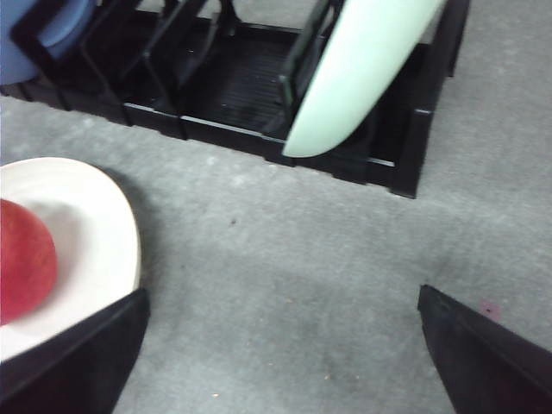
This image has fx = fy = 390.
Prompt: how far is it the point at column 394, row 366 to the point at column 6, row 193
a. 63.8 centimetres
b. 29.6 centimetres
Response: b. 29.6 centimetres

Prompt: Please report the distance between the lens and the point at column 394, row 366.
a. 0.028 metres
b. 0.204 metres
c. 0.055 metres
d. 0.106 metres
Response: b. 0.204 metres

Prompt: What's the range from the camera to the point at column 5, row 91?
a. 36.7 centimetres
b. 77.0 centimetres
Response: a. 36.7 centimetres

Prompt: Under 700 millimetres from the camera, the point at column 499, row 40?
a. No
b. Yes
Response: b. Yes

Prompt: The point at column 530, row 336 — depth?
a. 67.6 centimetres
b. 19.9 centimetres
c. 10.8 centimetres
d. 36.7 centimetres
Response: b. 19.9 centimetres

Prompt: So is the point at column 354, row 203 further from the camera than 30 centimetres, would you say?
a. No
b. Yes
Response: a. No

